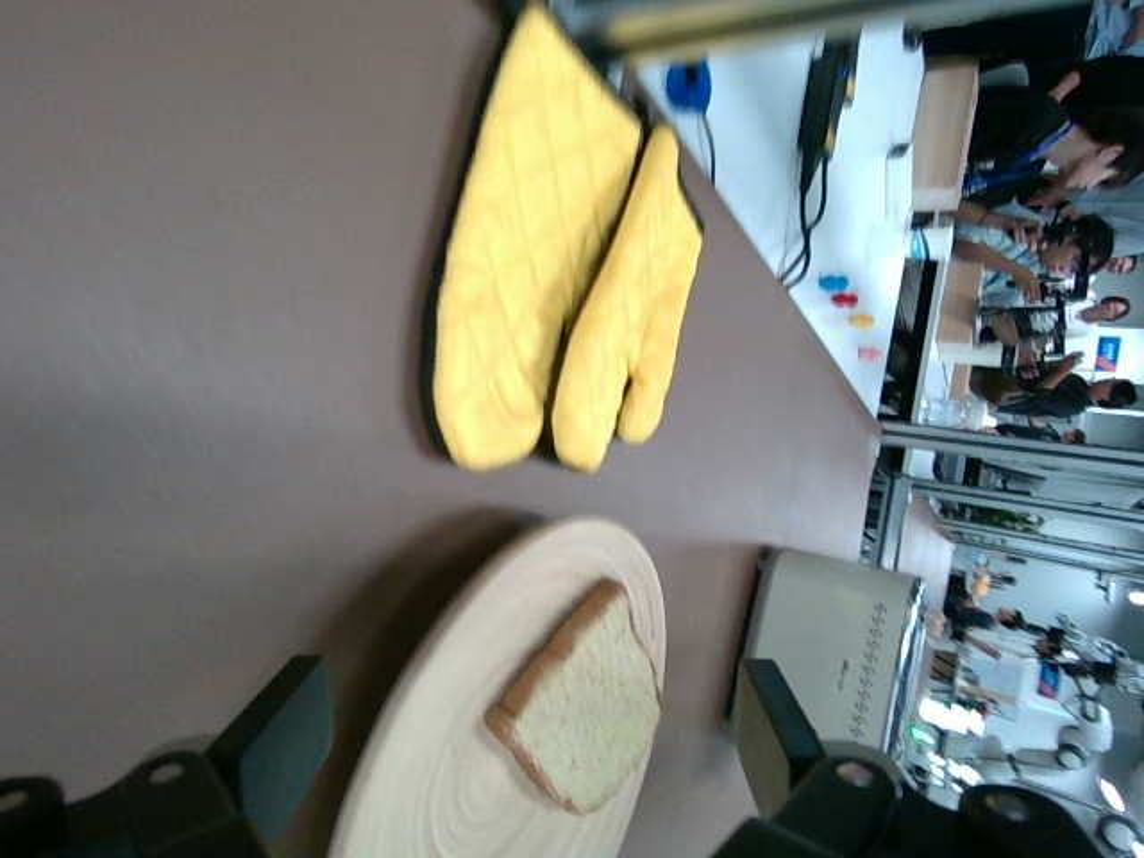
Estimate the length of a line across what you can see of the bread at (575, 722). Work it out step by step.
True size: about 11.1 cm
Opposite edges: (530, 777), (642, 644)
Apparent size = sqrt((642 - 530)^2 + (777 - 644)^2) = 174 px
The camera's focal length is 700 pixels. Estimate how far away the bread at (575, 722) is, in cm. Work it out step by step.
Distance = focal length * true size / apparent size = 700 * 11.1 / 174 = 44.7 cm
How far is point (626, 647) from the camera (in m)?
0.451
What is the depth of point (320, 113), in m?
0.270
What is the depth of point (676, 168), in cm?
45.2
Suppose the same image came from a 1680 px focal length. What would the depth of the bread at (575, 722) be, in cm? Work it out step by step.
Distance = focal length * true size / apparent size = 1680 * 11.1 / 174 = 107.2 cm
